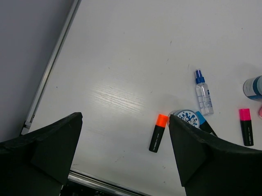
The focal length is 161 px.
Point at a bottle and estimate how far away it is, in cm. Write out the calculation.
Pixel: (203, 93)
Endpoints: (197, 69), (207, 115)
Size in the image = √((207 − 197)² + (115 − 69)²) = 47 px
Actual size ≈ 13.0 cm
Depth = focal length × actual size / size in the image = 161 × 13.0 / 47 = 44.5 cm
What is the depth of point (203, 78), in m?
0.447
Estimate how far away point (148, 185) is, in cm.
44.0
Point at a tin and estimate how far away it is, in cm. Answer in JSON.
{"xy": [186, 117], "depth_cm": 39.0}
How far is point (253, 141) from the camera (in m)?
0.444
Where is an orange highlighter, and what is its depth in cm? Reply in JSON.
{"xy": [158, 133], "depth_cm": 43.9}
